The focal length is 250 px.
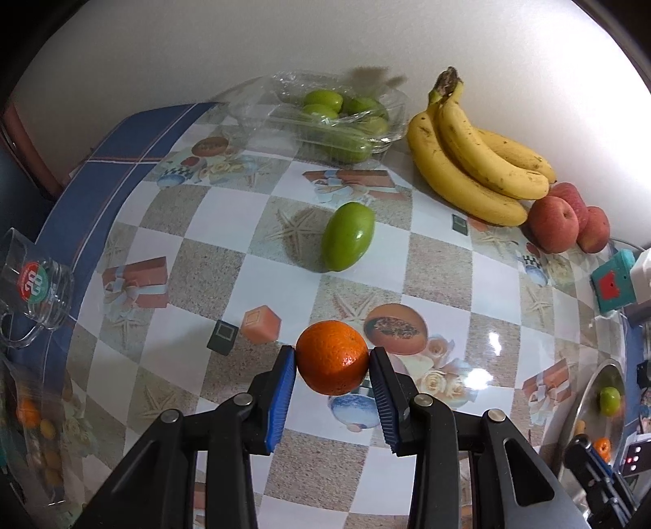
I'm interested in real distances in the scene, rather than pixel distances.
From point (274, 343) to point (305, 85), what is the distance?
0.322 meters

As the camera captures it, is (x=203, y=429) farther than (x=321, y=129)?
No

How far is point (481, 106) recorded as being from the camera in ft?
0.724

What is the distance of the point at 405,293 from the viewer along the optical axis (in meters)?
0.199

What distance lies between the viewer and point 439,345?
0.186 m

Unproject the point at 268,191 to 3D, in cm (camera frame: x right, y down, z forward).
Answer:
(-5.9, -9.1, 22.5)

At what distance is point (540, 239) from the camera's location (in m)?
0.222

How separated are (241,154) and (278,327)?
20.6 centimetres

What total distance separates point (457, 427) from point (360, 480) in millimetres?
130

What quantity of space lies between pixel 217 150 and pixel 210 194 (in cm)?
7.9

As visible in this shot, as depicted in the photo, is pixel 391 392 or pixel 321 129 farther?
pixel 321 129

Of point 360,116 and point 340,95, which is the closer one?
point 360,116

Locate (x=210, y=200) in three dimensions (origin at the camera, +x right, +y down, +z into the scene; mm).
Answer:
(-118, -86, 218)

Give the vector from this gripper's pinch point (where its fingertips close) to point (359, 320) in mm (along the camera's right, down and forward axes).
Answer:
(23, -9, 60)

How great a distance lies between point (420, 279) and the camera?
20.3cm

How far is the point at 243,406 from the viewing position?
7.0 cm

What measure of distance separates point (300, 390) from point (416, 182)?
238 millimetres

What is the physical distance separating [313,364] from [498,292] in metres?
0.198

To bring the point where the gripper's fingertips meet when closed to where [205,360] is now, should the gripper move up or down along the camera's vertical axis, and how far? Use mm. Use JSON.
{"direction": "down", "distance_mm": 23}

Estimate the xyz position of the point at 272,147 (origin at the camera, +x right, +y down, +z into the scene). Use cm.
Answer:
(-6.7, -16.1, 25.4)

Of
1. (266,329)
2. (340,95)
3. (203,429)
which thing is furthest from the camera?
(340,95)

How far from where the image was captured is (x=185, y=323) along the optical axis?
0.179 meters

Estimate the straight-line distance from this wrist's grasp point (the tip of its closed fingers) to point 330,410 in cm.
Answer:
6.5

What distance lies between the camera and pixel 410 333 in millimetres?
188

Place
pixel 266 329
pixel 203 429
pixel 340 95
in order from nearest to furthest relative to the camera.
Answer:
pixel 203 429, pixel 266 329, pixel 340 95

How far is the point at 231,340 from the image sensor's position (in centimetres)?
17.8

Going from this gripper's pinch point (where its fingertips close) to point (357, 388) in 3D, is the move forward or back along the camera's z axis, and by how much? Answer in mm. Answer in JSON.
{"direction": "forward", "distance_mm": 41}
